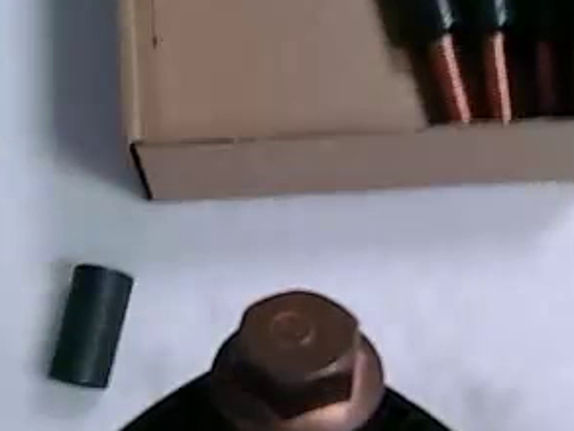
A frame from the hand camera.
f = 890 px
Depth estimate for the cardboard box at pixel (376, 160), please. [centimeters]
28.7 centimeters, roughly.

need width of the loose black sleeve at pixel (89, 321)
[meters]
0.019 meters wide.

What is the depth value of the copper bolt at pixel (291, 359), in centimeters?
Its depth is about 11.3 centimeters.

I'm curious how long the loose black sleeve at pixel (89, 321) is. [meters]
About 0.039 meters.

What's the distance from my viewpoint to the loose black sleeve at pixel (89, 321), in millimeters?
It's 285 millimeters away.

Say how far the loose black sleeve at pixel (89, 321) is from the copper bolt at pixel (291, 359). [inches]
Estimated: 7.4 inches.

